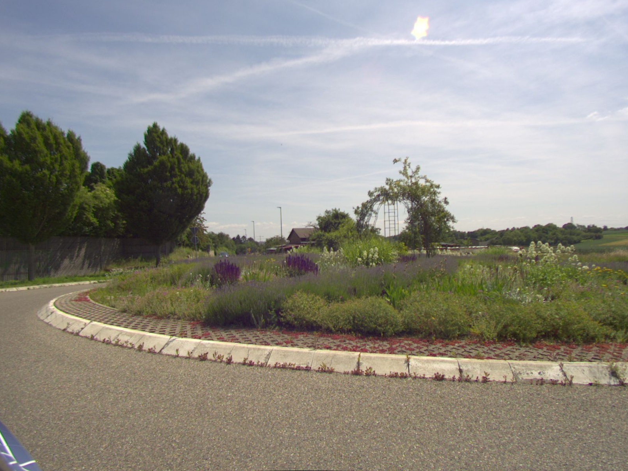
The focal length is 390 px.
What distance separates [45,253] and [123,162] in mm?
8167

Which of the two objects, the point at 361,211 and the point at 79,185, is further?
the point at 79,185

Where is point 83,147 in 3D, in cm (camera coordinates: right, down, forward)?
(-1389, -513, 2328)

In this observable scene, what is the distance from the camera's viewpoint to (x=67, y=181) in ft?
70.4

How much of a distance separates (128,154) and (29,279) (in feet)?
36.9

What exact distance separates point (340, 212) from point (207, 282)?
194 ft

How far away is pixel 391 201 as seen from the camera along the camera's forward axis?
15.7m

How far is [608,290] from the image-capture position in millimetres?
6187

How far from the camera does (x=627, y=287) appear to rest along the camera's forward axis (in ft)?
22.0

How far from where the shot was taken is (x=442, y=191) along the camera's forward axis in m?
14.8

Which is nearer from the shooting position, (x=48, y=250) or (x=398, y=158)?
(x=398, y=158)

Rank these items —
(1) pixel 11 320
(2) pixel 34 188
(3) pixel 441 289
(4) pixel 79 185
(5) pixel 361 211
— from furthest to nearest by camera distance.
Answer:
(4) pixel 79 185, (2) pixel 34 188, (5) pixel 361 211, (1) pixel 11 320, (3) pixel 441 289

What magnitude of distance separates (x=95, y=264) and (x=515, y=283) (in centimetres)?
3250

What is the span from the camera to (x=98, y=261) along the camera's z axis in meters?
32.0

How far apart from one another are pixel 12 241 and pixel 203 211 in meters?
12.5

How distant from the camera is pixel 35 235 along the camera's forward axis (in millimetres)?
21117

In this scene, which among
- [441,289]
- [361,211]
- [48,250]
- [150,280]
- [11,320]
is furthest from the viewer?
[48,250]

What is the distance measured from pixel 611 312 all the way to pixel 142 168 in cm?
2882

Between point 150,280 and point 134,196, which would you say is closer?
point 150,280

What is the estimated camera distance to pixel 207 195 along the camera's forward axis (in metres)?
30.5

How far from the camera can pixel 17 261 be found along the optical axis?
2519 centimetres

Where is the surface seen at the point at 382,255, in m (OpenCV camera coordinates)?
(1.74, 0.48, 9.91)

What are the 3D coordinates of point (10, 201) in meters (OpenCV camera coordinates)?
(-15.58, -1.68, 19.83)
